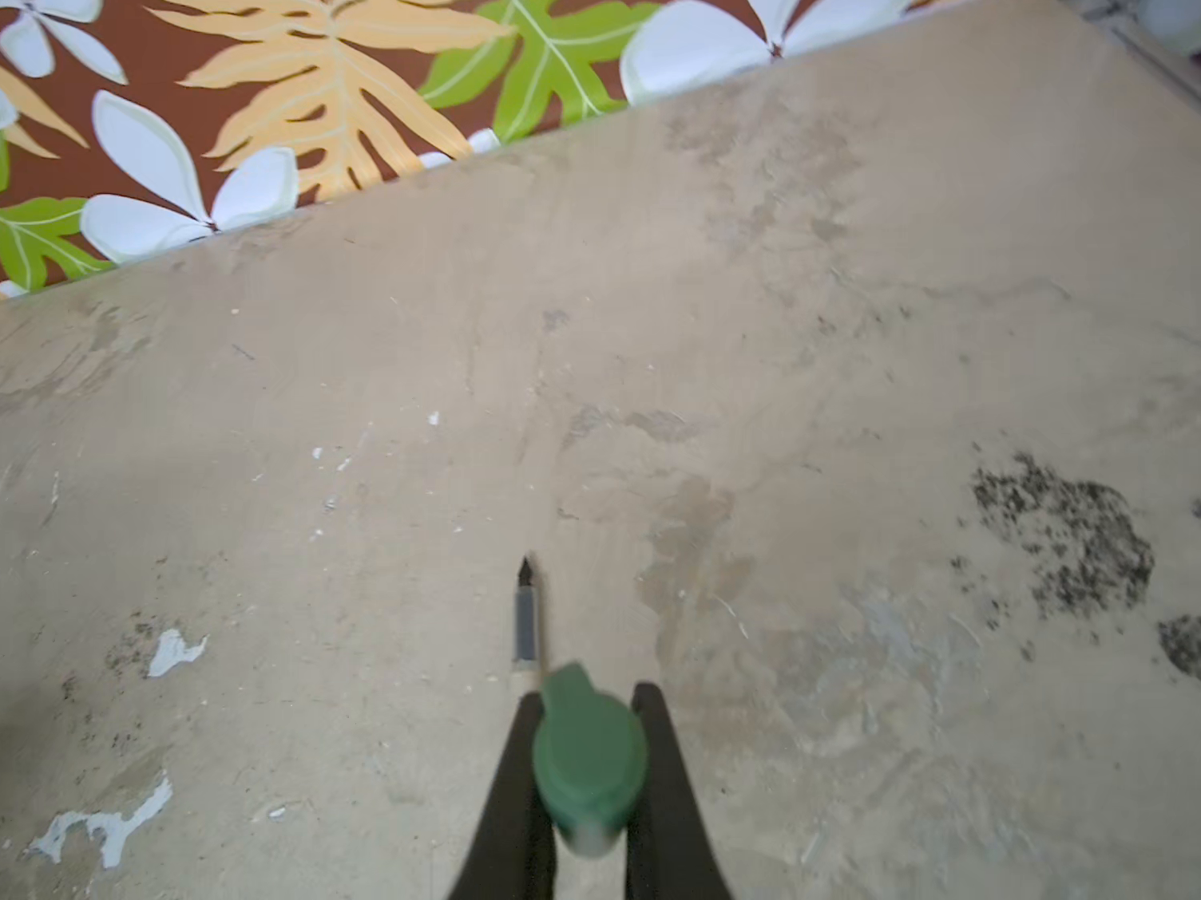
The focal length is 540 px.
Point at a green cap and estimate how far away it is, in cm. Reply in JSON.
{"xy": [588, 742], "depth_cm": 6.7}
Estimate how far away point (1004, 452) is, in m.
0.21
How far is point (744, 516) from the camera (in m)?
0.23
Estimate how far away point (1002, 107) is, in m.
0.30
